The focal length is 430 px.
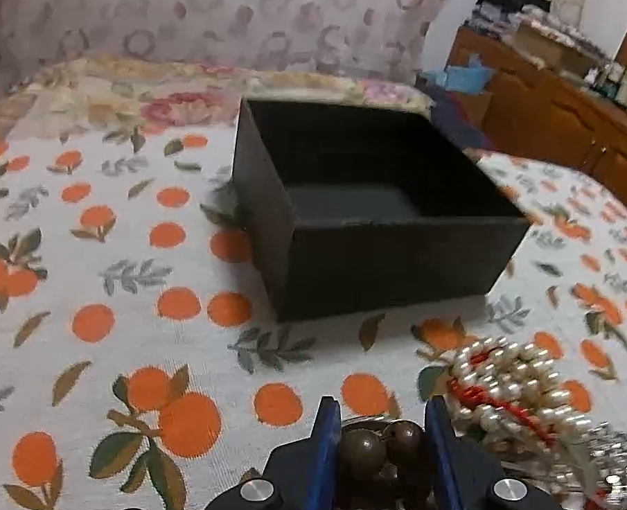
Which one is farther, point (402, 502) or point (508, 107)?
point (508, 107)

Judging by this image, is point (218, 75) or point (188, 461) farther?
point (218, 75)

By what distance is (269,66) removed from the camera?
2.00 metres

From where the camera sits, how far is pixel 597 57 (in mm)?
1435

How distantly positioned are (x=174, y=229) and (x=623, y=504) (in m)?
0.27

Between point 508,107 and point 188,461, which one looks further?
point 508,107

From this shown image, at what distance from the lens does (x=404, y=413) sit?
0.553ft

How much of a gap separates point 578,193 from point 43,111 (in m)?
1.10

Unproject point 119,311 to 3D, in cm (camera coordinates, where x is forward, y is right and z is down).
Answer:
(18.2, -9.1, 2.3)

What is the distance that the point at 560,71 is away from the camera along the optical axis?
1481mm

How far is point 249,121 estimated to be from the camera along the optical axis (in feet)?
0.72

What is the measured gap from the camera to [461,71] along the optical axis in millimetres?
1769

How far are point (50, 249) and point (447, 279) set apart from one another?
21.4 centimetres

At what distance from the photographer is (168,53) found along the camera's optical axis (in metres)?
1.81

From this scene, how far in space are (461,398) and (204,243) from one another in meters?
0.15

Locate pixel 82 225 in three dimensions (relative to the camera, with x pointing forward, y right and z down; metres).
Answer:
(0.221, -0.135, -0.020)

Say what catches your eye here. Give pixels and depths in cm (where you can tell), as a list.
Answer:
- brown wooden bead bracelet [385, 456]
- open black box [378, 206]: 28.4 cm
- pearl bracelet [513, 387]

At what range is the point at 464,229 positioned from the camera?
0.604 feet
